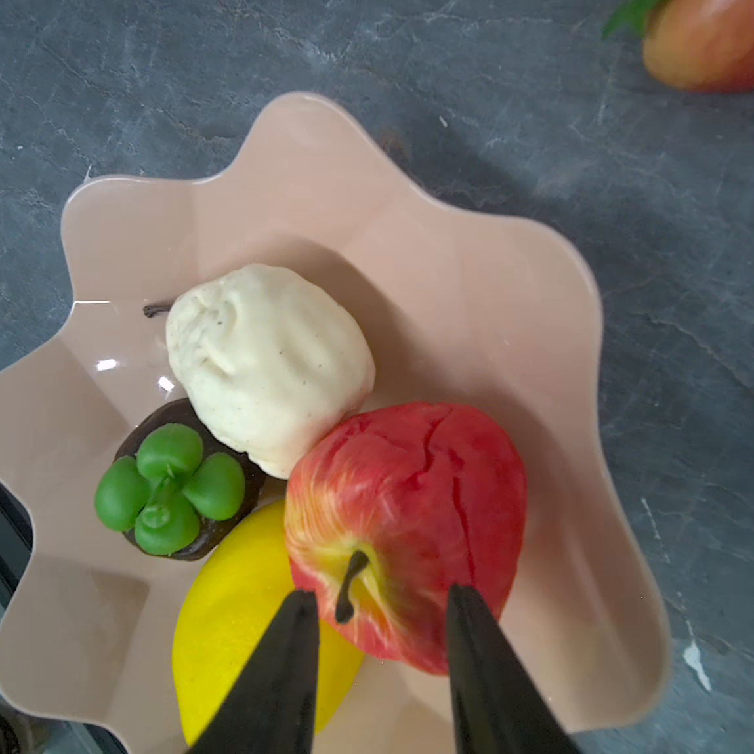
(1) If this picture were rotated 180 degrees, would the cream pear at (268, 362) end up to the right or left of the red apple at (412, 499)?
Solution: right
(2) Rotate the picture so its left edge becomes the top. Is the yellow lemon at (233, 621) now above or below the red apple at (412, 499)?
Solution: above
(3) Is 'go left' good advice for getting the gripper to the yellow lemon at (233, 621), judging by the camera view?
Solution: yes
